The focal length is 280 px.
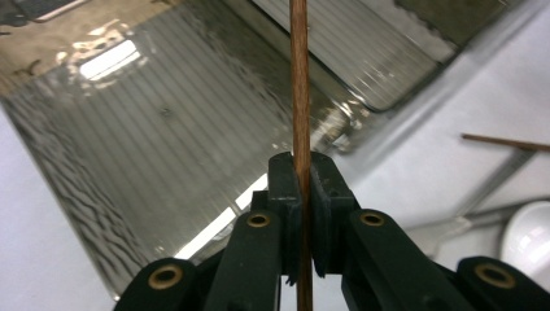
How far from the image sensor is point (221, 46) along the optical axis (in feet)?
0.904

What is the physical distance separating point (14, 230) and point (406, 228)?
29.8cm

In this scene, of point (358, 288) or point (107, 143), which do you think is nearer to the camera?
point (358, 288)

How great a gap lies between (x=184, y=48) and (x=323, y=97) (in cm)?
16.8

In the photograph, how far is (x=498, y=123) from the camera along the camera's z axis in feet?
0.853

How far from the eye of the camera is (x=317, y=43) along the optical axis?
28.4 centimetres

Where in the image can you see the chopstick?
[298, 78]

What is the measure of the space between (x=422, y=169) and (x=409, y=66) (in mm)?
107

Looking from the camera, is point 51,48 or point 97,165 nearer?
point 97,165

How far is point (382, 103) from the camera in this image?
0.261 metres

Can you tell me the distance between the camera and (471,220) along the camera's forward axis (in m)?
0.214

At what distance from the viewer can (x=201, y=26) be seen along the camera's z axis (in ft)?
0.930

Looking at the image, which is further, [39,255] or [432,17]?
[432,17]

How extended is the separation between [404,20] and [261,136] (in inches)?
8.02

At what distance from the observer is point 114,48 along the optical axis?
10.70 inches

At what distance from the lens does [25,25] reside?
0.906 ft

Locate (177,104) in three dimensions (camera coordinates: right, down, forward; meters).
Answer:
(-0.088, -0.046, 0.252)

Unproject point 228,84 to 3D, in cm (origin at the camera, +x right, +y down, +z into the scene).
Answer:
(-4.3, -6.6, 26.1)
